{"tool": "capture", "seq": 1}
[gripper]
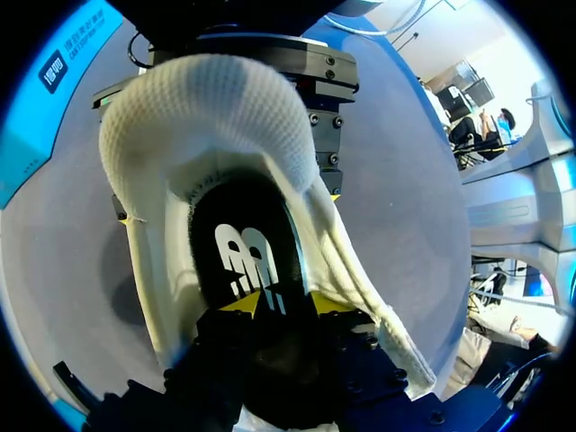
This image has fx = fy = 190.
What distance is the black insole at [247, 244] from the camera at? 10.0cm.
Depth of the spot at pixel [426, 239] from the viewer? Roughly 19.3cm from the viewpoint.
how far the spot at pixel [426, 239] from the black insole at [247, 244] About 21.8cm apart.
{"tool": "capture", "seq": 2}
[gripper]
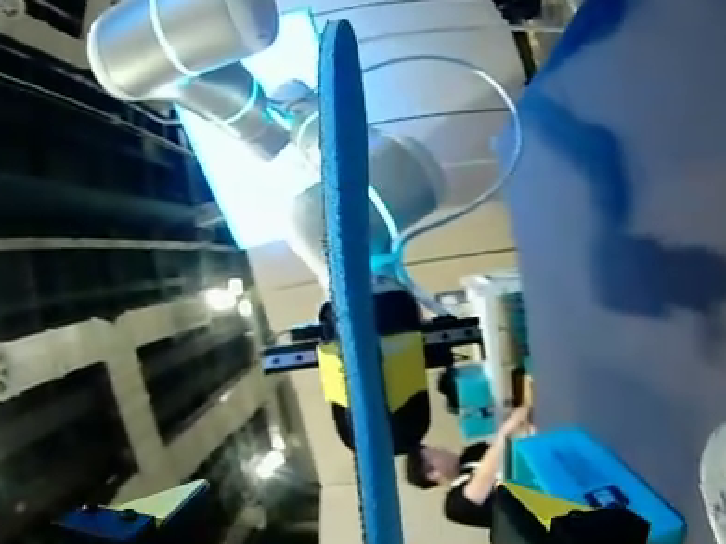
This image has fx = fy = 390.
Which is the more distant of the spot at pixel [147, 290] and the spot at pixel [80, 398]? The spot at pixel [147, 290], it's more distant.
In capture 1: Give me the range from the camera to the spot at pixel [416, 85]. Roughly 24.8cm from the viewpoint.
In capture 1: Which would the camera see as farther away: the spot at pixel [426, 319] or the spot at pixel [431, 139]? The spot at pixel [431, 139], it's more distant.
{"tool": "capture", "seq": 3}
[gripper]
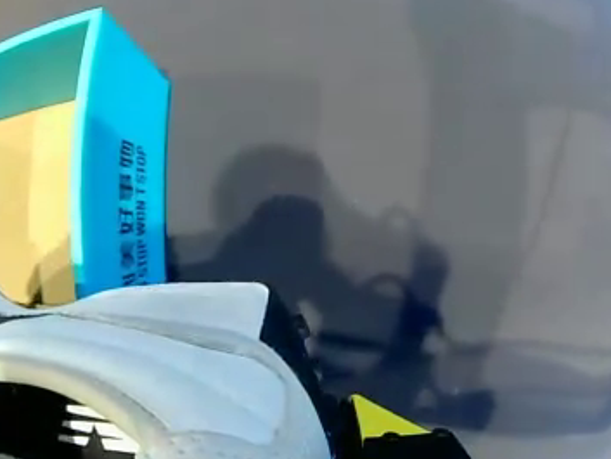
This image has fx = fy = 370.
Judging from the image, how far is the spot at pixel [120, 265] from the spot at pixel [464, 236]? About 29.8cm apart.
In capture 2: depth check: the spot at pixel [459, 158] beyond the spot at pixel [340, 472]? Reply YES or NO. NO.
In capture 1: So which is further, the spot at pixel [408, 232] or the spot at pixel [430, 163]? Looks like the spot at pixel [430, 163].
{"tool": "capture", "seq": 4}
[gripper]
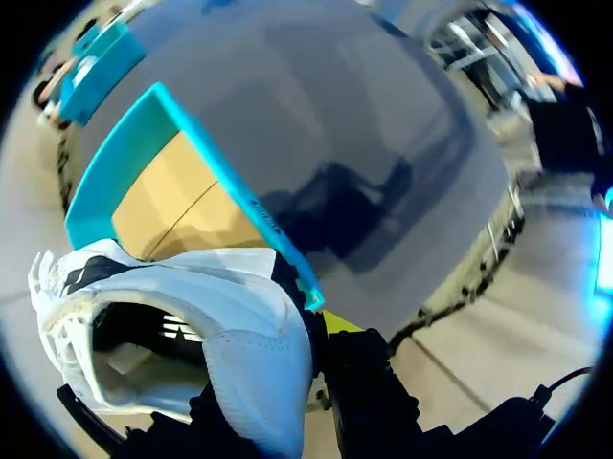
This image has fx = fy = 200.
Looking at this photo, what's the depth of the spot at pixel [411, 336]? The camera is 109.4cm from the spot at pixel [411, 336].
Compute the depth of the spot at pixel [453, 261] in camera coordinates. 36.9cm, roughly.
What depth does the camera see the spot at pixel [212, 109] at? The spot at pixel [212, 109] sits about 30.7cm away.
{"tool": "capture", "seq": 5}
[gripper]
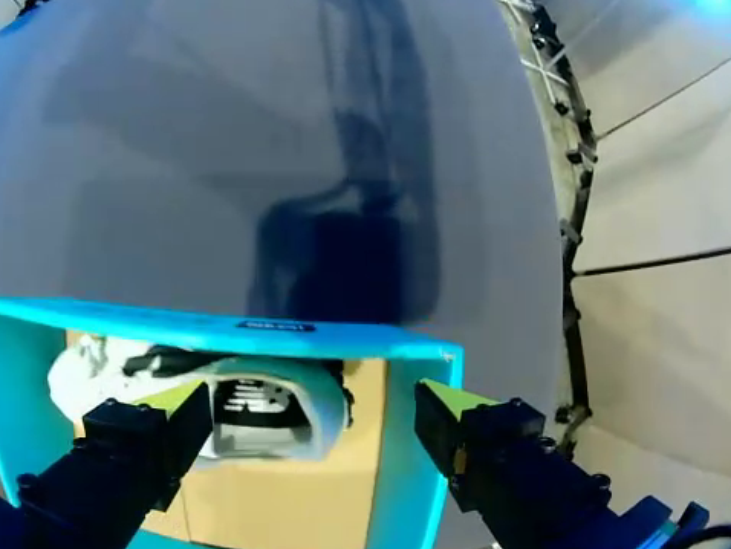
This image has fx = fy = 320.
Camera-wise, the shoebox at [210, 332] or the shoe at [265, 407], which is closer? The shoebox is closer to the camera.
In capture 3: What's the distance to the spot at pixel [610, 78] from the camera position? It's roughly 33.1cm from the lens.
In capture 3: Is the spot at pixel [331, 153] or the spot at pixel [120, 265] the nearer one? The spot at pixel [120, 265] is closest.
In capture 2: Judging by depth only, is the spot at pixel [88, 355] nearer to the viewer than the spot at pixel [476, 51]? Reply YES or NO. NO.
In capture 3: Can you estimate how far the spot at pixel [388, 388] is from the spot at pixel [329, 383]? Looks like 6.0cm.
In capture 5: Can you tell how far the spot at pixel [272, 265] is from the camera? Close to 29.9cm.
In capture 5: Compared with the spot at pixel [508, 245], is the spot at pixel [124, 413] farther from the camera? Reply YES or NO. NO.
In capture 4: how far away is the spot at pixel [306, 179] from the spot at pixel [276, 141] Roughly 8.7cm in a straight line.
